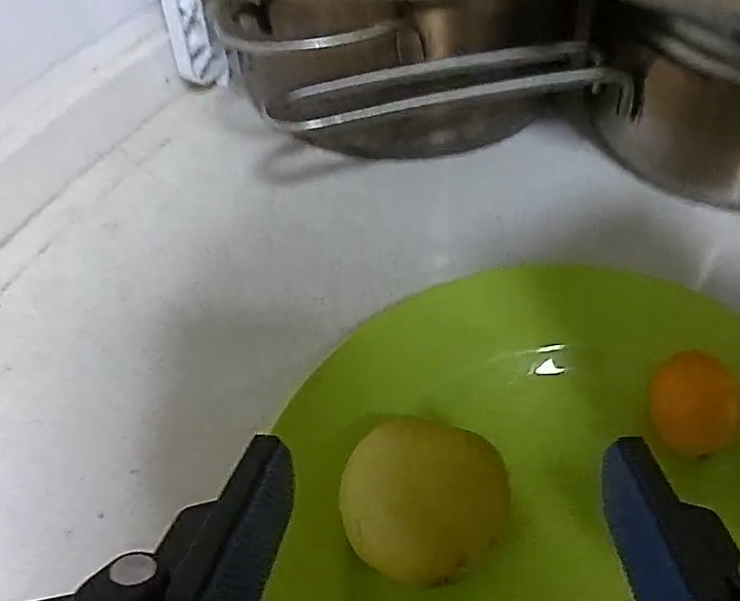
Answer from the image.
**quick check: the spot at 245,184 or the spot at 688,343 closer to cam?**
spot at 688,343

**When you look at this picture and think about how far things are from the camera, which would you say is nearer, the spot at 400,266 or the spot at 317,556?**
spot at 317,556

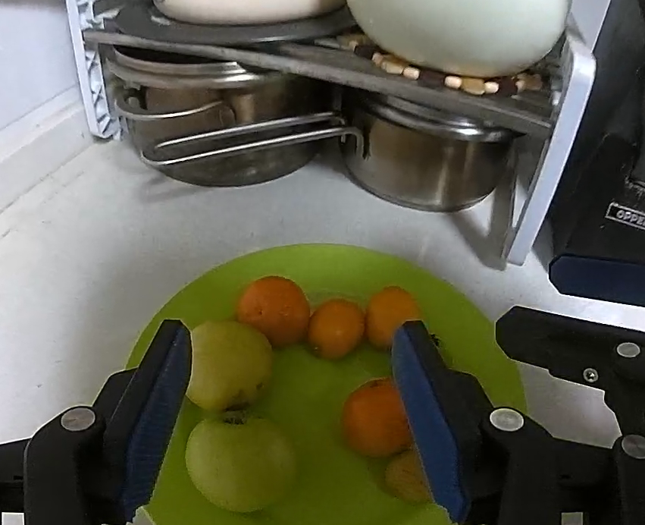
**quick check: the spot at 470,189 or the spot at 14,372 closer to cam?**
spot at 14,372

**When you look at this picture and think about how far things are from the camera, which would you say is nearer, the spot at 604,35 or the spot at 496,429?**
spot at 496,429

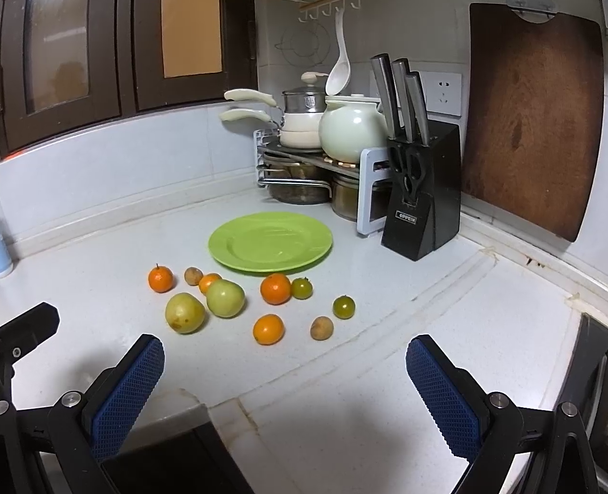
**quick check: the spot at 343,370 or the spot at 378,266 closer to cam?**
spot at 343,370

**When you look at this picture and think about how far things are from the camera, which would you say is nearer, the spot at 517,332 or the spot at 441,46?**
spot at 517,332

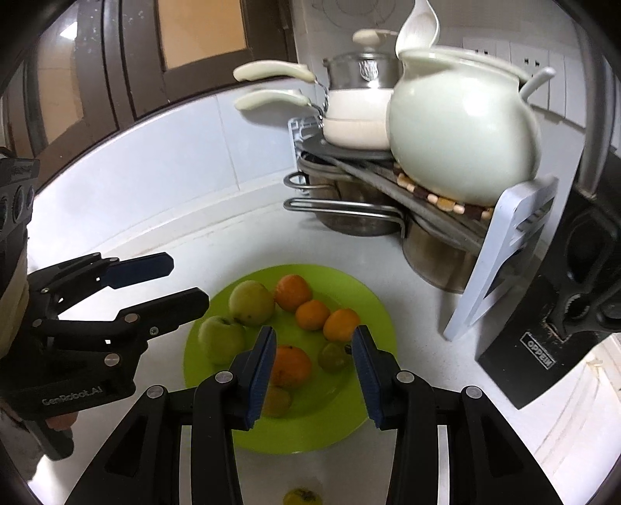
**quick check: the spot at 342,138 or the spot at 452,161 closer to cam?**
spot at 452,161

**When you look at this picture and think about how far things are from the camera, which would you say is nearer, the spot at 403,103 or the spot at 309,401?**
spot at 403,103

